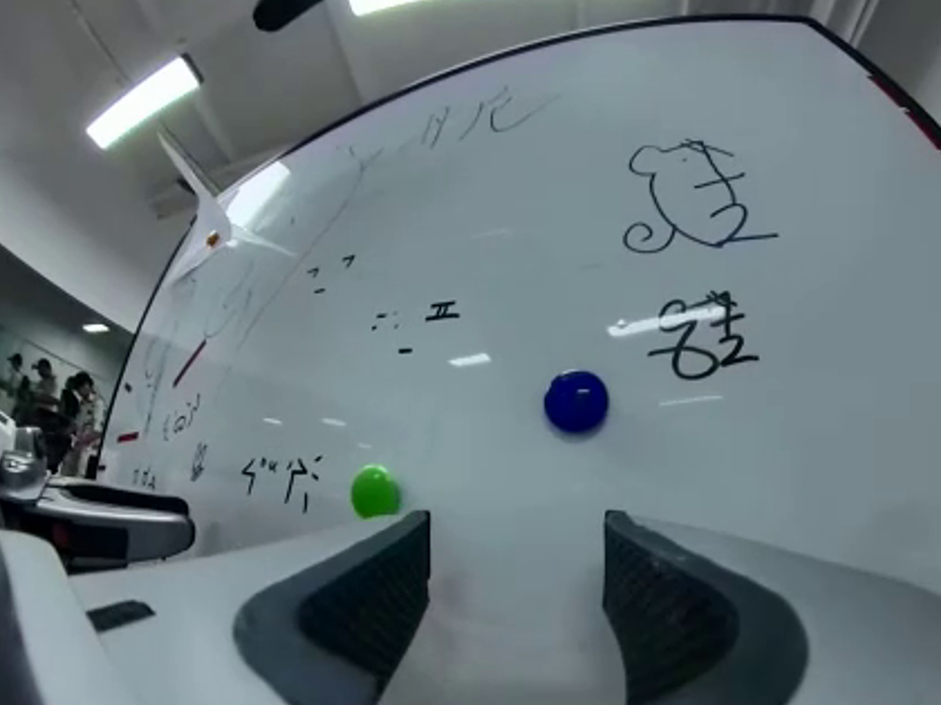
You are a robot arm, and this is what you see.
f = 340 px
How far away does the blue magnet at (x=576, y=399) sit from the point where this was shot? 15.2 centimeters
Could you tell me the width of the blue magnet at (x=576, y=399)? 2.9 centimeters
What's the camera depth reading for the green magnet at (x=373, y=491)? 16.3 centimeters
